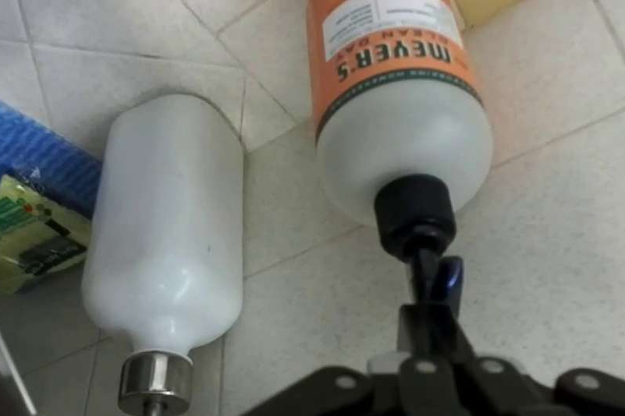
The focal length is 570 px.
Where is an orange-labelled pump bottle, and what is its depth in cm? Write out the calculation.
Pixel: (404, 118)
Endpoints: (312, 115), (481, 104)
Span in the image = √((481 − 312)² + (115 − 104)²) = 169 px
Actual span ≈ 6.3 cm
Distance from the camera = focal length × actual span / span in the image = 570 × 6.3 / 169 = 21.2 cm
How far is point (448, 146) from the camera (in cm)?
19.9
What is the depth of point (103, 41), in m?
0.290
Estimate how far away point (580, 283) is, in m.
0.206
